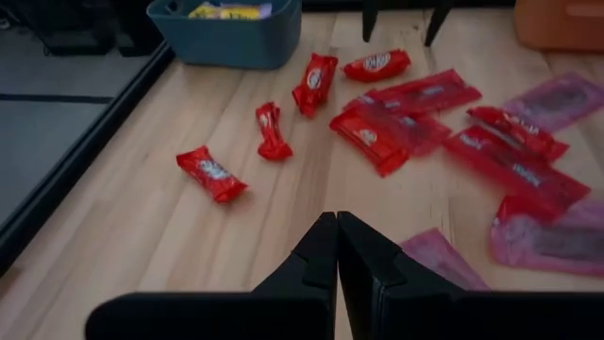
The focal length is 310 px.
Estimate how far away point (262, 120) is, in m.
0.338
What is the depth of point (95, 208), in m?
0.309
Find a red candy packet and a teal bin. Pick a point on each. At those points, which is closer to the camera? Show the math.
Red candy packet: at (221, 183), depth ≈ 28.8 cm
Teal bin: at (233, 42), depth ≈ 40.3 cm
Depths: 28.8 < 40.3
Closer: red candy packet
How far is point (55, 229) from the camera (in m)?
0.297
